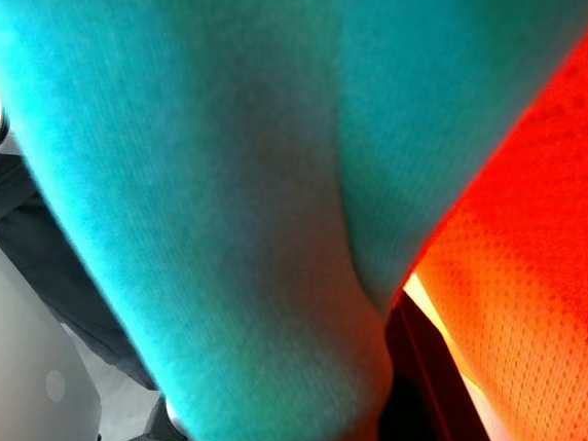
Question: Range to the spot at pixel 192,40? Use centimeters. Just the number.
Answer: 4.6

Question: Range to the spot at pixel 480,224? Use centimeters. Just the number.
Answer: 8.9

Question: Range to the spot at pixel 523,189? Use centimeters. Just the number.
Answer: 8.2

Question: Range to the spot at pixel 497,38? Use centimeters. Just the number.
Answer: 5.2

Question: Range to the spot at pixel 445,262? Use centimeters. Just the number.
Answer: 9.8

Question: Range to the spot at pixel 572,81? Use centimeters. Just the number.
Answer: 7.0

